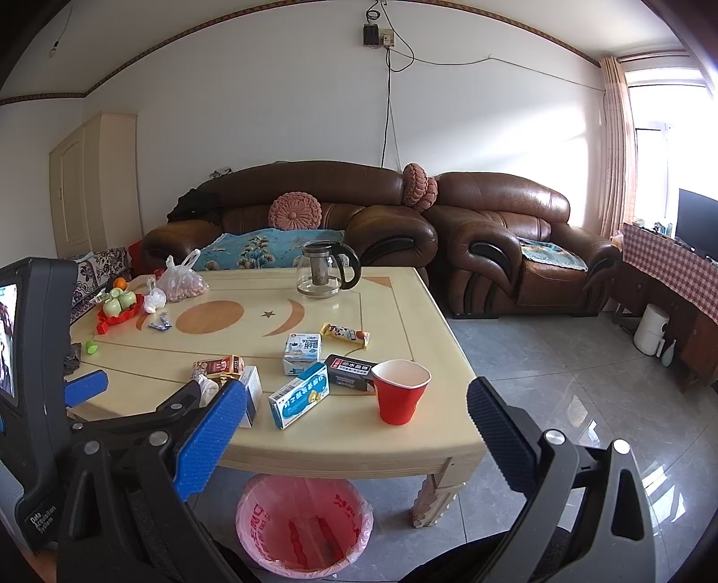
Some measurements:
(1) Give the 3D distance separating the surface at (224, 286) and the surface at (494, 189). (in metres) Round it.
Solution: 2.0m.
(2) Give the 3D distance separating the surface at (283, 500) and the surface at (529, 311). (in metres) Round it.
Solution: 1.7m.
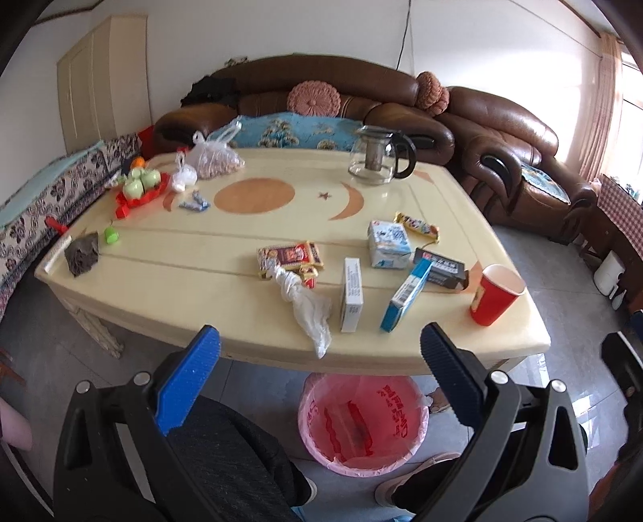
(3) Give the 3D distance separating the surface at (394, 62) and the surface at (452, 244). (in metres) Round it.
Solution: 1.9m.
(4) Give the 3D distance separating the surface at (315, 360) and the surface at (430, 166). (in metres) Round it.
Solution: 0.9m.
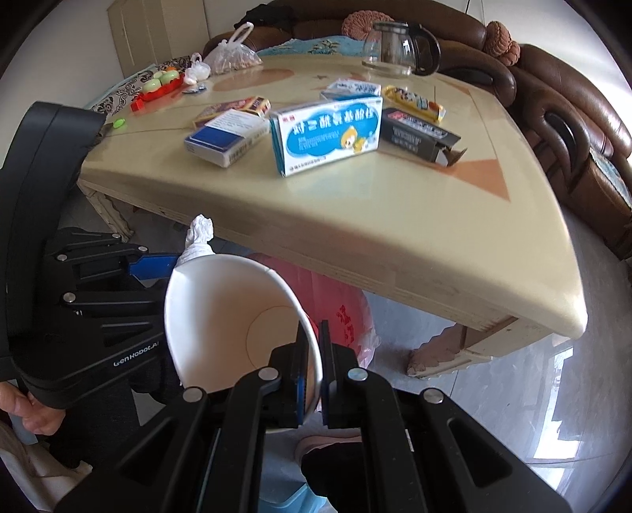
(5) Give the 3D distance separating the surface at (155, 172) and the surface at (463, 363). (in metres) Round it.
Solution: 0.5m.
(6) Give the 3D distance separating the surface at (352, 100) and the surface at (279, 418). (in metres) Round it.
Solution: 0.2m.
